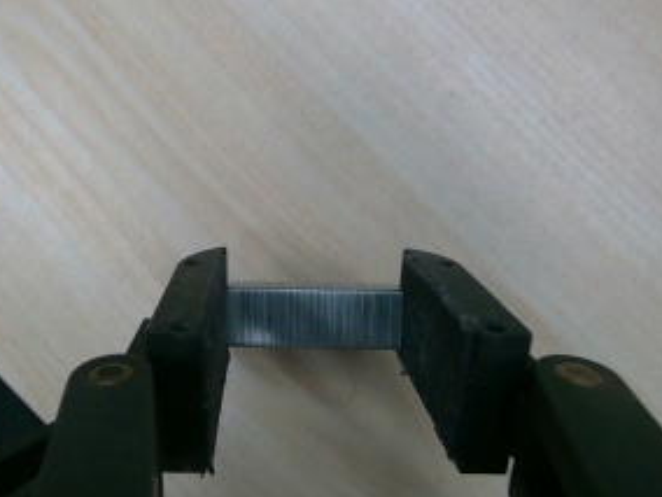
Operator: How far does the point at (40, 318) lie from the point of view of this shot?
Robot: ~12.3 centimeters
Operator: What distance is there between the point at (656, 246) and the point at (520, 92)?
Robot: ~5.0 centimeters
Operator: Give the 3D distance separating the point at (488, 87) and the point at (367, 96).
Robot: ~3.0 centimeters
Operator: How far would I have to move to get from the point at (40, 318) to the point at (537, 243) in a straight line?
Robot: ~12.7 centimeters
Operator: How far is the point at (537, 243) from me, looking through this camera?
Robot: ~13.1 centimeters
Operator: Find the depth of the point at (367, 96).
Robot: ~12.8 centimeters
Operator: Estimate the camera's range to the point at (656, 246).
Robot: ~13.3 centimeters
